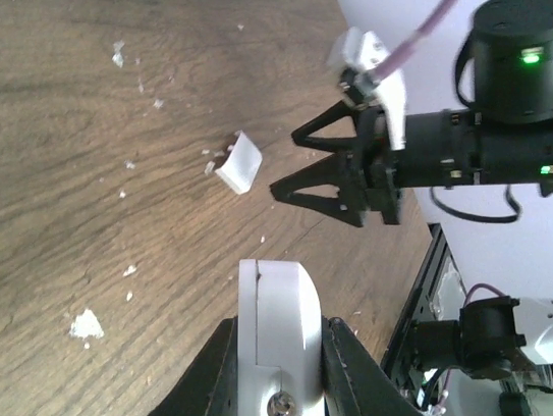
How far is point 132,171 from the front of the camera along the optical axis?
28.7 centimetres

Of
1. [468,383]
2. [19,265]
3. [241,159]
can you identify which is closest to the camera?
[19,265]

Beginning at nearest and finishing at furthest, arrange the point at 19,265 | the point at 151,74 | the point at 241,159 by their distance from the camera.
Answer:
1. the point at 19,265
2. the point at 151,74
3. the point at 241,159

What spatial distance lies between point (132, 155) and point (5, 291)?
0.12 meters

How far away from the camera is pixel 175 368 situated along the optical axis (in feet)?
0.91

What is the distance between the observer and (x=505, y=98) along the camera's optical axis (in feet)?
0.76

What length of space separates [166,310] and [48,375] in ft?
0.27

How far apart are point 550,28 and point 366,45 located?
0.342 feet

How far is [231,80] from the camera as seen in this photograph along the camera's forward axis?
15.72 inches

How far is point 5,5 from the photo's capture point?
0.797 ft

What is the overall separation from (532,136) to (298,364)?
250 mm

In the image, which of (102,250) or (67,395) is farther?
(102,250)

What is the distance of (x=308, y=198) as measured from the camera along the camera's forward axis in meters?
0.33

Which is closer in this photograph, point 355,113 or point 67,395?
point 67,395

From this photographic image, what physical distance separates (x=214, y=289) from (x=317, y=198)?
4.34 inches

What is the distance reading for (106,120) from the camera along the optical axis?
27.9 cm

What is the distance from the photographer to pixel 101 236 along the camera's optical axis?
257 millimetres

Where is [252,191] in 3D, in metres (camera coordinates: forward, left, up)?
(0.383, 0.023, 0.016)

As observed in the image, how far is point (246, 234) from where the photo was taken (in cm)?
36.4

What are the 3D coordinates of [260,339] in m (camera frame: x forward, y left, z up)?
(0.081, 0.003, -0.026)

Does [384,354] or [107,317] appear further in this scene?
[384,354]

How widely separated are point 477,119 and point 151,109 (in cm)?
24.0

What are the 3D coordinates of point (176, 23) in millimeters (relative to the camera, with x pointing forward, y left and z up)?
(357, 91, 167)
